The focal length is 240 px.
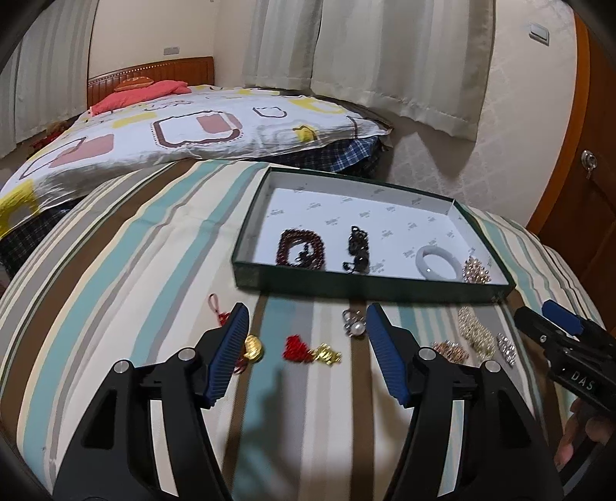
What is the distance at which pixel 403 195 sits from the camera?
0.371m

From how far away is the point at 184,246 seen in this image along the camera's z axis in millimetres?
240

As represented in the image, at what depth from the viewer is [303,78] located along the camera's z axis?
1.082 meters

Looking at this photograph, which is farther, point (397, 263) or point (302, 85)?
point (302, 85)

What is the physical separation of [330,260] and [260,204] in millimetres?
125

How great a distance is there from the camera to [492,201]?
2.343 ft

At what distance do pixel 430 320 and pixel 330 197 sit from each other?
234 mm

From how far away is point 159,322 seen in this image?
0.167 metres

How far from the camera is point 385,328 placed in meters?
0.092

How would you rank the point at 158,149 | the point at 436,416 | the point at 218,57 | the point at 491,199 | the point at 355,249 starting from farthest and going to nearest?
the point at 218,57 → the point at 491,199 → the point at 158,149 → the point at 355,249 → the point at 436,416

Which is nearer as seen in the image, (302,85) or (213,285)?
(213,285)

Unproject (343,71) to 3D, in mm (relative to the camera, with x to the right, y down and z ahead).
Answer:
(166, -828, 876)

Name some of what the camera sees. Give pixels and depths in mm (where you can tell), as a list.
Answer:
- green box [370, 287]: 204 mm
- dark cord bracelet [356, 251]
- pearl ring [354, 324]
- patterned quilt [173, 131]: 513 mm
- dark red bead bracelet [302, 253]
- striped bedspread [135, 270]: 202 mm

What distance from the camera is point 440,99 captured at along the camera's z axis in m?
0.642

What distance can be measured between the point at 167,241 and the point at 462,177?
995 mm

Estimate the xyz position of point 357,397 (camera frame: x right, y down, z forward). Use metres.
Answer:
(0.036, 0.109, 0.147)

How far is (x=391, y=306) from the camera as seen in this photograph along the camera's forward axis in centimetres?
21.7

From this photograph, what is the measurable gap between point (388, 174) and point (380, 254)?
2.995 feet
